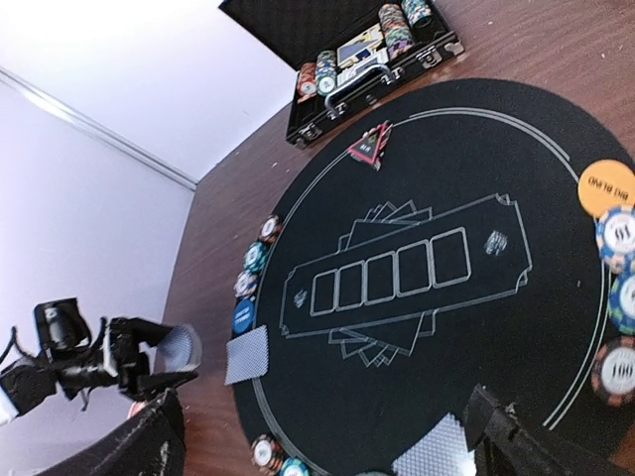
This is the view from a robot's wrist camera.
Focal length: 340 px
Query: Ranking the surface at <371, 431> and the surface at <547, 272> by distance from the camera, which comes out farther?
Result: The surface at <371, 431>.
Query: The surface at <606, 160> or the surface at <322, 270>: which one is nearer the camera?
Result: The surface at <606, 160>.
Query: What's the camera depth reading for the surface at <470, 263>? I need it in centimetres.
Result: 25.1cm.
